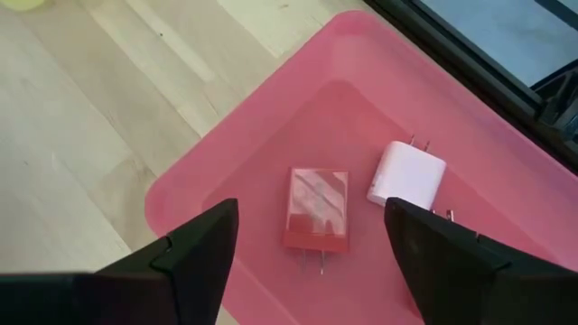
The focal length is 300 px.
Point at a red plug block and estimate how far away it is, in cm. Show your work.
Pixel: (316, 209)
Opposite edges: (286, 220), (346, 222)
Span in the image = √((346 - 286)² + (222 - 220)²) = 60 px
Actual span ≈ 4.0 cm
Depth = focal length · actual span / span in the image = 300 · 4.0 / 60 = 20.0 cm
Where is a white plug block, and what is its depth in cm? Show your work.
Pixel: (406, 174)
Opposite edges: (376, 168), (437, 191)
Span in the image = √((437 - 376)² + (191 - 168)²) = 65 px
Actual span ≈ 4.3 cm
Depth = focal length · actual span / span in the image = 300 · 4.3 / 65 = 19.8 cm
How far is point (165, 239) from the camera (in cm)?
7.2
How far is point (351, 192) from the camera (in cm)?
22.9
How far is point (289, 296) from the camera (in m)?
0.213
